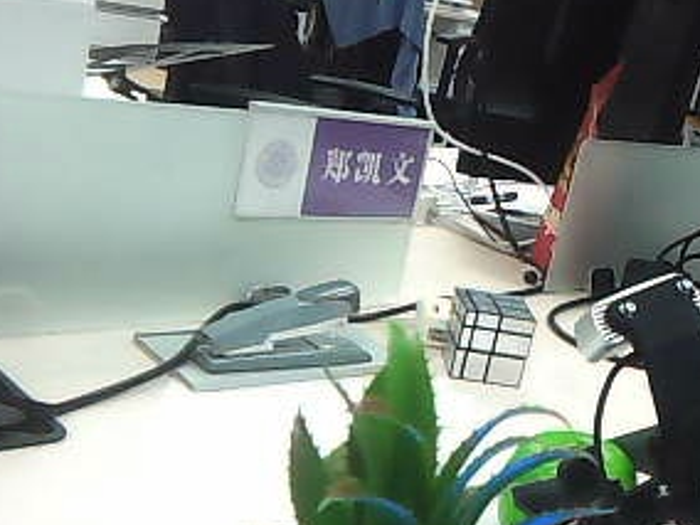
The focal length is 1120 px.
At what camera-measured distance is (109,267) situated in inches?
32.44

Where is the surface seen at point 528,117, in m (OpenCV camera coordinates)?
(0.203, -0.167, 1.273)

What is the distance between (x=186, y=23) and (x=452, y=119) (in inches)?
53.52

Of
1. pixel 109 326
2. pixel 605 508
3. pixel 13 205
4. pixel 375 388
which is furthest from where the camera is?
pixel 109 326

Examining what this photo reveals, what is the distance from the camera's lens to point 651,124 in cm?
127.6

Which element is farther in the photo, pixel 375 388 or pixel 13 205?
pixel 13 205

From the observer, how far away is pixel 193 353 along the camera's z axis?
79.6 centimetres

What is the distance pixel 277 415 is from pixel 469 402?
155 millimetres

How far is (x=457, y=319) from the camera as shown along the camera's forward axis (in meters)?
0.872

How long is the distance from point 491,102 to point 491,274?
22.2 centimetres

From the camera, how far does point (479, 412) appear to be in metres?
0.803

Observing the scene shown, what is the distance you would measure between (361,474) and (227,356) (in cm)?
54.4

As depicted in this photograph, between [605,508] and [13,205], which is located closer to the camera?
[605,508]

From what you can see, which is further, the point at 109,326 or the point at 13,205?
the point at 109,326

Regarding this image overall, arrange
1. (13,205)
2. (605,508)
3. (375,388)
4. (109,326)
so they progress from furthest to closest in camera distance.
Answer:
(109,326) > (13,205) > (605,508) > (375,388)

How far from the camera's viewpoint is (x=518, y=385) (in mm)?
867

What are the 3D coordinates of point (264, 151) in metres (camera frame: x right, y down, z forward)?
(-0.062, -0.082, 0.857)

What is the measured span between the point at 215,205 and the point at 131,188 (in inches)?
2.64

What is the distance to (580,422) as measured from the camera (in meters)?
0.822

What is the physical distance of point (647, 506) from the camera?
509 millimetres

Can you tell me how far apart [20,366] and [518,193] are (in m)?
0.773

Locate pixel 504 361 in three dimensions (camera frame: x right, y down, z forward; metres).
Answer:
(0.119, 0.076, 0.860)

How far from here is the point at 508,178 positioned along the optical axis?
1.308m
